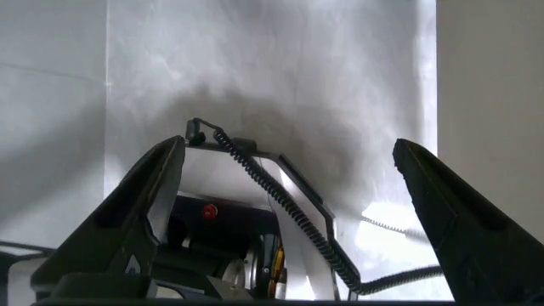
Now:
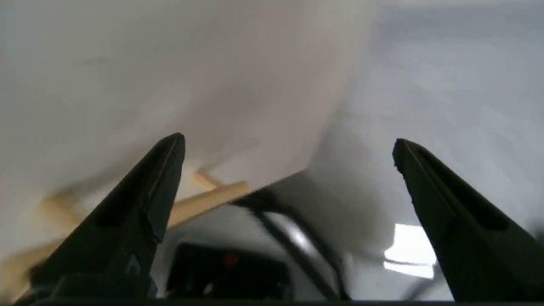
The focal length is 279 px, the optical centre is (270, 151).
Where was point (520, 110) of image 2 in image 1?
out of view
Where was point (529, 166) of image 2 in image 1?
out of view
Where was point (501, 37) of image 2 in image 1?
out of view
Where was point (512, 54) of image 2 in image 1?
out of view
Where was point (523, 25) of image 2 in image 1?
out of view
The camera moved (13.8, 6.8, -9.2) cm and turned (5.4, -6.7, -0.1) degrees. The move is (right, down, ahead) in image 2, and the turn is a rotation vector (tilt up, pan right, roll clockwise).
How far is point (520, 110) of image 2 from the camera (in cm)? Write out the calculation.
Same point in image 1: out of view, so can't triangulate
Depth by eye ≈ 61.4 cm
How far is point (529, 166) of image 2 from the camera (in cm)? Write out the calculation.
Same point in image 1: out of view, so can't triangulate
Depth by eye ≈ 61.1 cm
